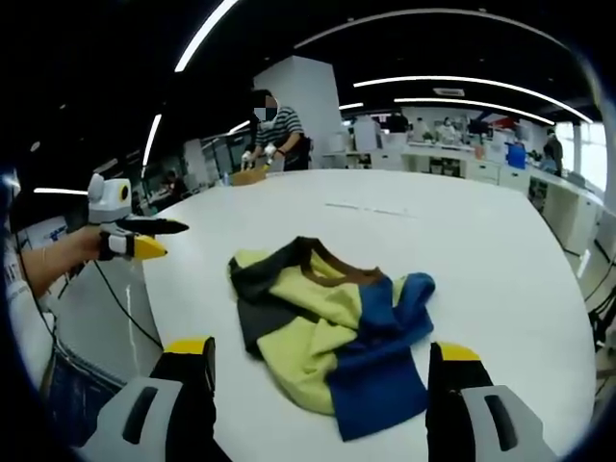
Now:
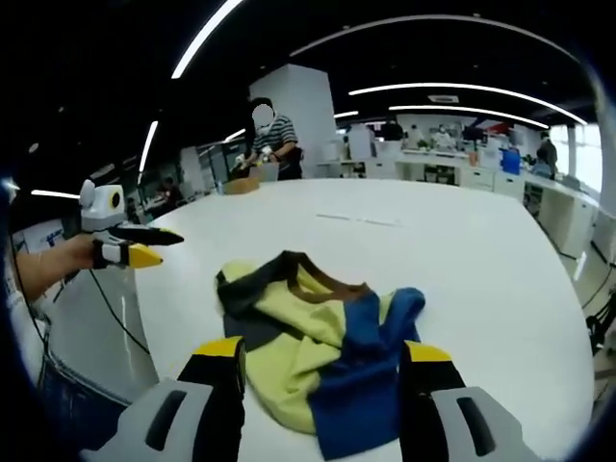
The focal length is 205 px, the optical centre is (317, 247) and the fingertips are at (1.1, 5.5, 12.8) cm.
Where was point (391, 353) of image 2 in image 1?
[406, 333]
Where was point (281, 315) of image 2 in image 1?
[296, 299]
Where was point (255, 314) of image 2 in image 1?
[270, 298]
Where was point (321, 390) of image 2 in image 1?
[339, 370]
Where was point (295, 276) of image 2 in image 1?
[309, 262]
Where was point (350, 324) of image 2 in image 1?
[366, 306]
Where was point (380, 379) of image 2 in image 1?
[396, 358]
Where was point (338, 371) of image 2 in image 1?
[354, 351]
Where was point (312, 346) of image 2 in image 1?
[327, 329]
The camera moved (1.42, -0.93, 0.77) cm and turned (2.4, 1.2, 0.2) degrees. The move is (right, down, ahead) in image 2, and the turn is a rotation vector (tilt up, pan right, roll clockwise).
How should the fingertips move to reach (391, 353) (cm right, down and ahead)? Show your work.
In image 1: (406, 333)
Lens distortion: too large to triangulate
Depth ≈ 18.2 cm
Right of the camera ≈ 7.6 cm
Down from the camera ≈ 11.1 cm
From the fingertips = (right, down, depth) - fingertips = (7.6, 11.1, 18.2) - (1.1, 5.5, 12.8) = (6.5, 5.6, 5.4) cm
If I closed now, would that point be between the fingertips? no
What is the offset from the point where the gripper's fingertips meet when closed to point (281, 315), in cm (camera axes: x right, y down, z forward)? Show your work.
In image 1: (296, 299)
Lens distortion: too large to triangulate
Depth ≈ 25.8 cm
Right of the camera ≈ -4.8 cm
Down from the camera ≈ 9.0 cm
From the fingertips = (right, down, depth) - fingertips = (-4.8, 9.0, 25.8) - (1.1, 5.5, 12.8) = (-5.9, 3.5, 13.0) cm
If I closed now, would that point be between the fingertips? no
